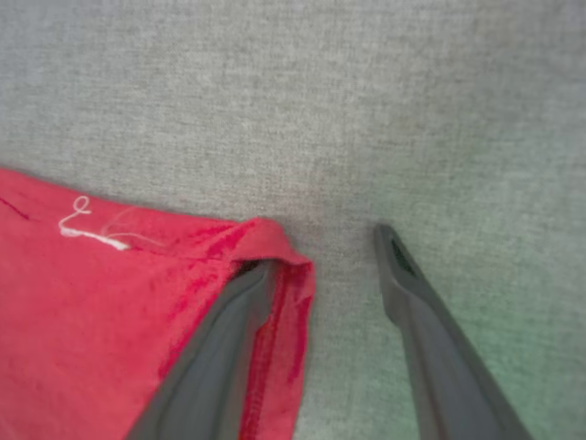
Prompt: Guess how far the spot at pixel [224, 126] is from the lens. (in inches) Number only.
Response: 5

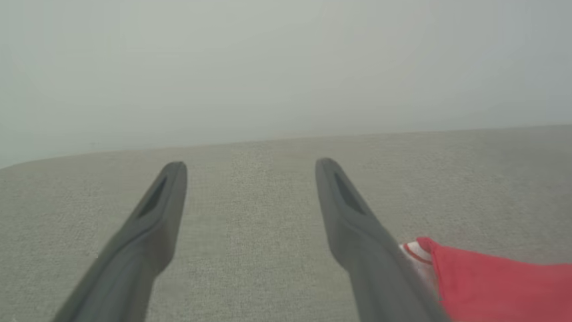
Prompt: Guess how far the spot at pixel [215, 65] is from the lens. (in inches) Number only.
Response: 22

